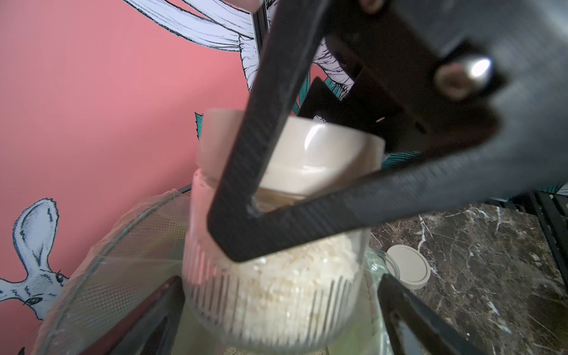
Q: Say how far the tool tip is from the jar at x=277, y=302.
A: 3.2 centimeters away.
